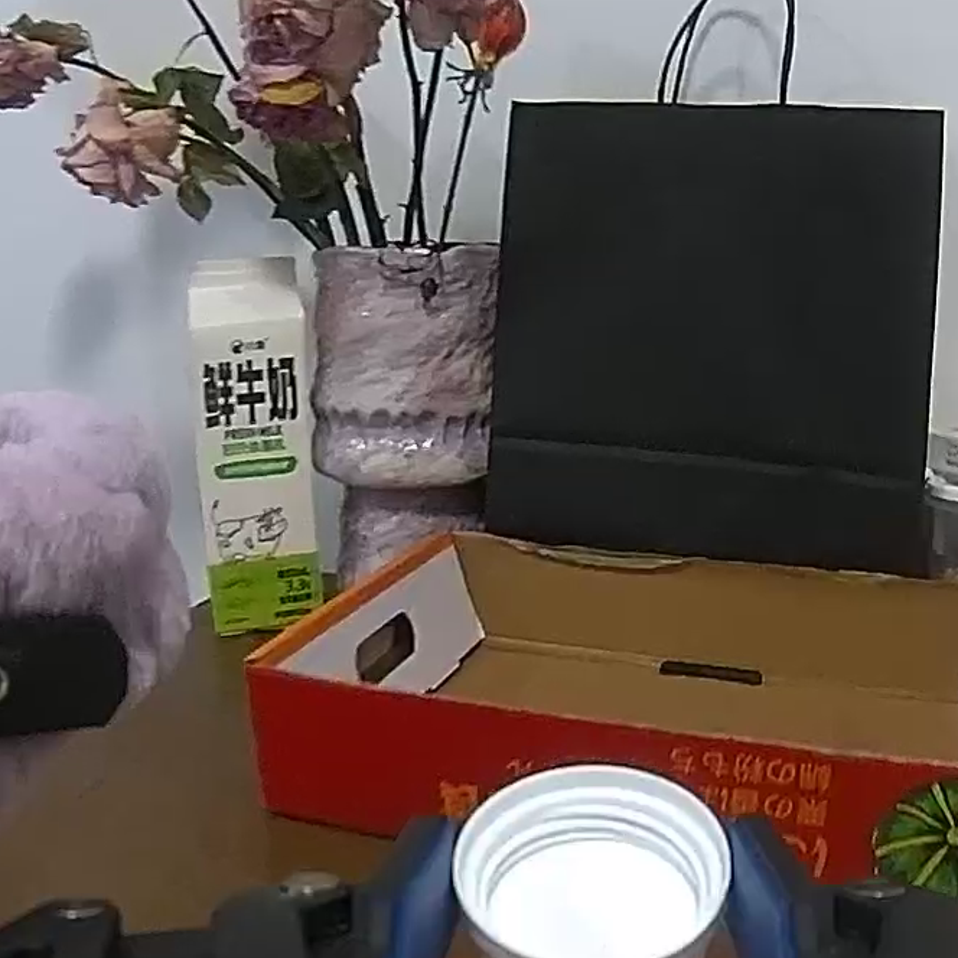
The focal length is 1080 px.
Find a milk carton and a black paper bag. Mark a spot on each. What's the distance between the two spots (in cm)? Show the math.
Milk carton: at (248, 336), depth ≈ 61.5 cm
Black paper bag: at (714, 316), depth ≈ 57.8 cm
Offset across the image ≈ 27.5 cm
Depth offset = 61.5 − 57.8 = 3.7 cm
Distance = √(offset across the image² + depth offset²) = √(27.5² + 3.7²) = 27.7 cm
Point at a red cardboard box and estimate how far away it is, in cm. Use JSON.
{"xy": [882, 714], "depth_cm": 57.1}
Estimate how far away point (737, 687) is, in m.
0.606
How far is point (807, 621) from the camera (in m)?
0.597
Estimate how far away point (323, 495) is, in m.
0.715
